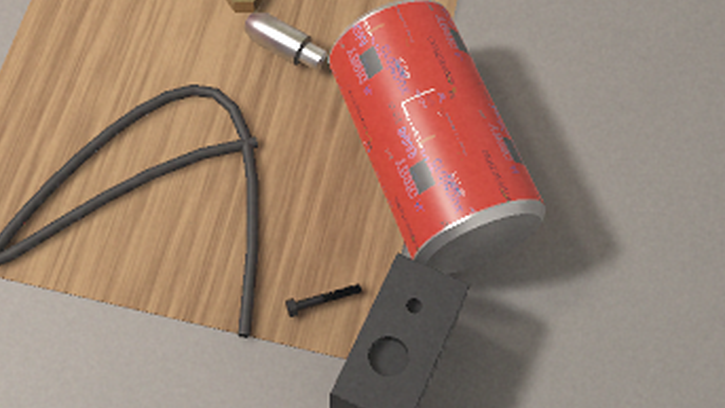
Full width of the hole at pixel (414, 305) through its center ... 0.7 cm
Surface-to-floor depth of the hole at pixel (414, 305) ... 0.6 cm
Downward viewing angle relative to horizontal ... 67 deg
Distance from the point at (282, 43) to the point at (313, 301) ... 14.0 cm
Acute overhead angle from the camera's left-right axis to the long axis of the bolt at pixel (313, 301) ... 18 deg
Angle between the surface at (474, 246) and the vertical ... 0 deg
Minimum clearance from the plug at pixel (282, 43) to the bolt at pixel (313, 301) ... 11.9 cm
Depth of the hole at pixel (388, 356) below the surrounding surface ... 0.5 cm
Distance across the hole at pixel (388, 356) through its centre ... 1.7 cm
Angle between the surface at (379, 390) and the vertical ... 90 deg
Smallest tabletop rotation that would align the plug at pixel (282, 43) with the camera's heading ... 62 deg
